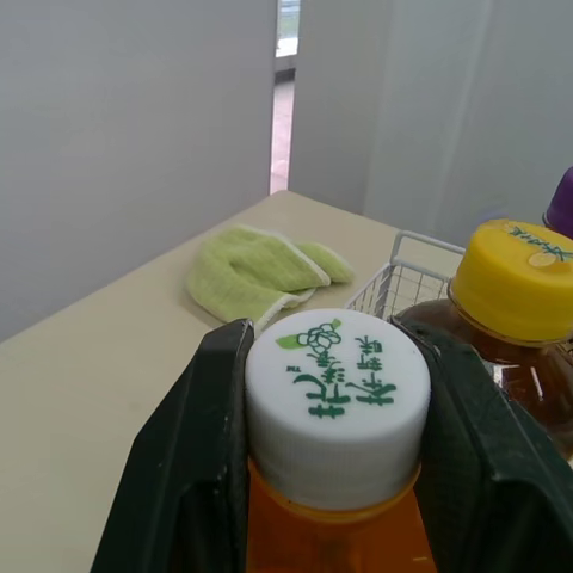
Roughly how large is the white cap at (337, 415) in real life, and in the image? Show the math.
Real size ≈ 3.4 cm
Endpoints: (337, 309), (337, 509)
Apparent size = 509 − 309 = 200 px
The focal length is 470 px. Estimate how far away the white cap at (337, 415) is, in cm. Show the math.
Depth = focal length × real size ÷ apparent size = 470 × 3.4 ÷ 200 = 8.0 cm
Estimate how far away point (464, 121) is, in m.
0.859
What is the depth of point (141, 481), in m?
0.060
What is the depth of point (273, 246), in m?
0.578
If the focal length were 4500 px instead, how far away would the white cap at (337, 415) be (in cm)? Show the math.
Depth = focal length × real size ÷ apparent size = 4500 × 3.4 ÷ 200 = 76.5 cm
